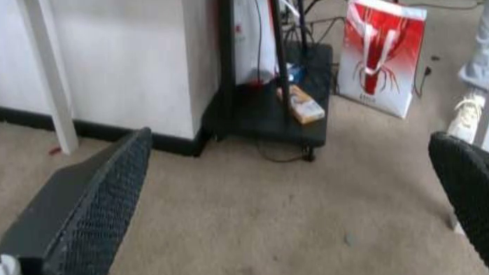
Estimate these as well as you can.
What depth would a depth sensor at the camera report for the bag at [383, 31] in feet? 4.1 ft
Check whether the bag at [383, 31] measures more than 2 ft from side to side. nope
